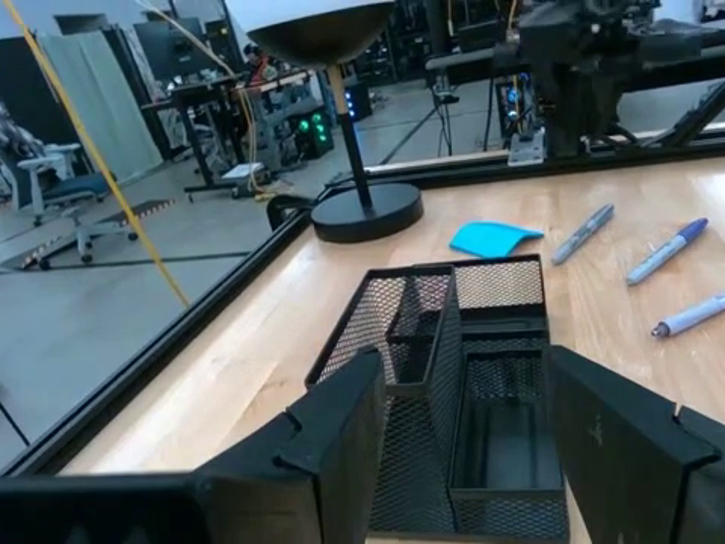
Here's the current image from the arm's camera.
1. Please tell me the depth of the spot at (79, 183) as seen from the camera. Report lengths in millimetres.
4156
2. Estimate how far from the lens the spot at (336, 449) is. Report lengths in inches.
2.6
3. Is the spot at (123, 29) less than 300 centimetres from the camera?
No.
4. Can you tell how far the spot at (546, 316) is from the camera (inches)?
14.1
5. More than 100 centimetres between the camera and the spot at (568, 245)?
No.
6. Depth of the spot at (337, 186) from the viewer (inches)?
32.4
